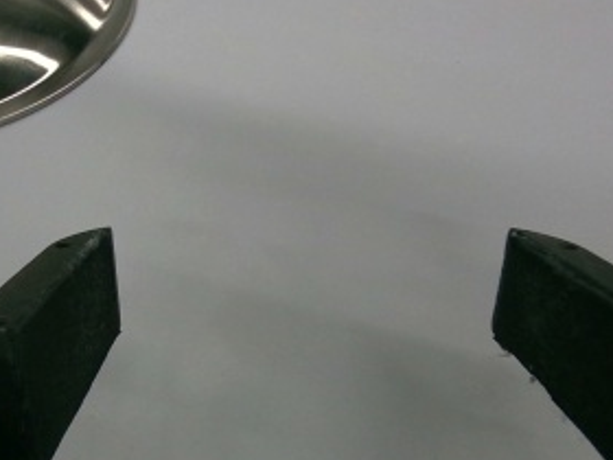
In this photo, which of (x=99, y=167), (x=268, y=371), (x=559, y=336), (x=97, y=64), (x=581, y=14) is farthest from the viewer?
(x=581, y=14)

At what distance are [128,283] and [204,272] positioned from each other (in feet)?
0.071

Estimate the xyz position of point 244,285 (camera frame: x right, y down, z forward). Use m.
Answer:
(-0.018, 0.016, 0.133)

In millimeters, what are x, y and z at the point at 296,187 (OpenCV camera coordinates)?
(-3, -14, 152)

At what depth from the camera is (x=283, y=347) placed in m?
0.126

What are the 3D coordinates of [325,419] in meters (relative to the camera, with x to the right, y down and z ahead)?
(0.004, 0.046, 0.117)

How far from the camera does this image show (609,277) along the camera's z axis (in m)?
0.076

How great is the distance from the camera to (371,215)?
14.9 cm

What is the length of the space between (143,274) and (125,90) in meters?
0.076

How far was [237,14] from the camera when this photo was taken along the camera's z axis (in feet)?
0.640

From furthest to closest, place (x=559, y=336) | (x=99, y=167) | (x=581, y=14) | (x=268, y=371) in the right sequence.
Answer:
(x=581, y=14) → (x=99, y=167) → (x=268, y=371) → (x=559, y=336)

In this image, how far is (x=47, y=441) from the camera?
0.202 feet

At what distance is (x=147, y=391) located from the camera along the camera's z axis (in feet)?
0.382

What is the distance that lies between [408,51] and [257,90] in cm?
6.3

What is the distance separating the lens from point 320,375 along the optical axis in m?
0.123

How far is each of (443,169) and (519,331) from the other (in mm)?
80

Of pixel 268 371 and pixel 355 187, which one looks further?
pixel 355 187

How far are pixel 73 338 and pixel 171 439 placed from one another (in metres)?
0.054

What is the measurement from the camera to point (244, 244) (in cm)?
14.0

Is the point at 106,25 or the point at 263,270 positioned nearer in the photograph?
the point at 263,270

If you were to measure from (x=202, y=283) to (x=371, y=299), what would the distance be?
47mm

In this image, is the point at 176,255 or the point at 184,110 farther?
the point at 184,110

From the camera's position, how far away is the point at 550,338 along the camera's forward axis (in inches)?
3.27
